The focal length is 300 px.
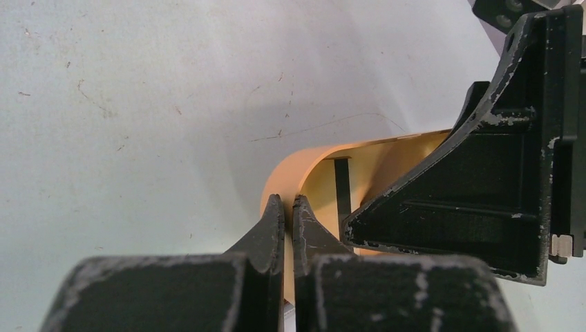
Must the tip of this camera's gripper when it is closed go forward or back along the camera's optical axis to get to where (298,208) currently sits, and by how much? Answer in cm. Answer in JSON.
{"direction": "back", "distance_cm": 2.7}

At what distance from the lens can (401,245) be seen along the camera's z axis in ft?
0.449

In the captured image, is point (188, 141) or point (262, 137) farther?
point (262, 137)

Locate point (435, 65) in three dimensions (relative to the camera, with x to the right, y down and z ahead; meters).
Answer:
(0.179, -0.129, 0.374)

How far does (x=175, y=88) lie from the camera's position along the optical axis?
0.832ft

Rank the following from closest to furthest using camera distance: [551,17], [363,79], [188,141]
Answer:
[551,17] → [188,141] → [363,79]

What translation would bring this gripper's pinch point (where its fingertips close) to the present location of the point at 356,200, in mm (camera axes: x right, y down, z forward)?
(45, 6, 61)

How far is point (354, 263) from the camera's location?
0.033m

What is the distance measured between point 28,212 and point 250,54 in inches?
8.48

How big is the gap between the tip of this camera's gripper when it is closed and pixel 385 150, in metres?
0.097

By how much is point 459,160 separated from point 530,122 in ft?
0.091

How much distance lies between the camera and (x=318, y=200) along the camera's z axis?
0.641ft

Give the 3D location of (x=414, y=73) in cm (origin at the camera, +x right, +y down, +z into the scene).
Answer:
(14.4, -11.2, 35.6)

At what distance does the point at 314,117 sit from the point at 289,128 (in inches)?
1.16

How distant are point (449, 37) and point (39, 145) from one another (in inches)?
18.44

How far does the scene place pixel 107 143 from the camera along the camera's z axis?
0.727ft

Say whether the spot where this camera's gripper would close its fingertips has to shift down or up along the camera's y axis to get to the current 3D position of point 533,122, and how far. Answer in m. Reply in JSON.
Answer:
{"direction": "up", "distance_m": 0.035}

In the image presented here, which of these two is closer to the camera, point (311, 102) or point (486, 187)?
point (486, 187)

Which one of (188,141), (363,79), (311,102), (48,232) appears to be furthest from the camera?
(363,79)

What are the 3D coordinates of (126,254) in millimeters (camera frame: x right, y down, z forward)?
(-115, 60, 201)

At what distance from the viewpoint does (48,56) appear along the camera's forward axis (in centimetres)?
23.0

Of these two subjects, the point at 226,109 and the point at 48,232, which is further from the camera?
the point at 226,109

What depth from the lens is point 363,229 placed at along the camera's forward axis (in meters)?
0.144

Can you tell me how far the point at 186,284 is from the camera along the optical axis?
32mm

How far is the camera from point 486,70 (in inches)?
15.95

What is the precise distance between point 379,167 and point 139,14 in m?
0.251

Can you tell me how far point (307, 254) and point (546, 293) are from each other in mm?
358
